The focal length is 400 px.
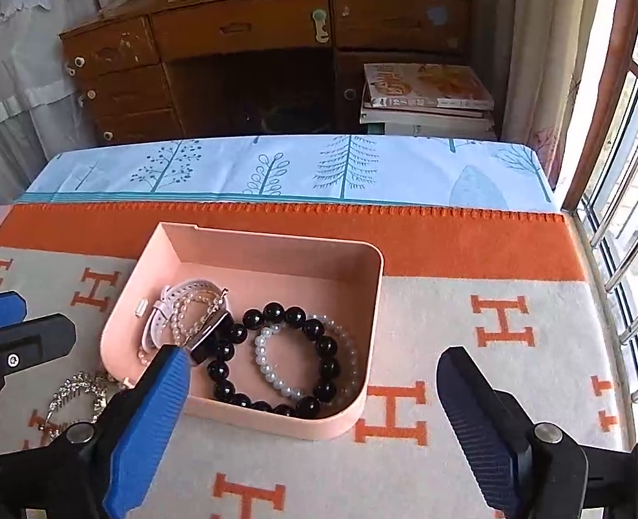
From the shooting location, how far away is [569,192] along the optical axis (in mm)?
801

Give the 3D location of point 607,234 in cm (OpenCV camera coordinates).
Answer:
(65.6, -5.3, 72.1)

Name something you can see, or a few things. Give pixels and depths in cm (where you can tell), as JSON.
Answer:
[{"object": "white-strapped watch", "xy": [167, 300], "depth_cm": 28.9}, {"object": "pink tray", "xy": [261, 240], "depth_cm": 28.9}, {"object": "black bead bracelet", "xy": [329, 349]}, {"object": "crystal necklace", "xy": [80, 391]}, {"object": "white pearl bracelet", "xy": [274, 378]}]

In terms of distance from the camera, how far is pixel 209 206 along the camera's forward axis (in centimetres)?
37.9

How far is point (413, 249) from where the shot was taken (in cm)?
32.5

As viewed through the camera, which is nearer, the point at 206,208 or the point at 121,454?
the point at 121,454

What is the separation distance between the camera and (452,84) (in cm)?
71.9

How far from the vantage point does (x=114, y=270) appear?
0.338 metres

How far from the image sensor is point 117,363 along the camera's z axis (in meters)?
0.242

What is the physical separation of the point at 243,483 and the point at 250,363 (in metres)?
0.085

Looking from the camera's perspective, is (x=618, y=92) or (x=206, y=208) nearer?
(x=206, y=208)

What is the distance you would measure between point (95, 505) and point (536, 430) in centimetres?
9.1

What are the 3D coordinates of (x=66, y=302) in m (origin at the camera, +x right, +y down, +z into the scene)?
(-0.239, 0.042, 0.319)

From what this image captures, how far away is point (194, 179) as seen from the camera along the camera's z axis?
41.4 centimetres

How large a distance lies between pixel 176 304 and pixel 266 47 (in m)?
0.856

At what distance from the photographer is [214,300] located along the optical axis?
28.2 centimetres

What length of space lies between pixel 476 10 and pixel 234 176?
78.7 centimetres
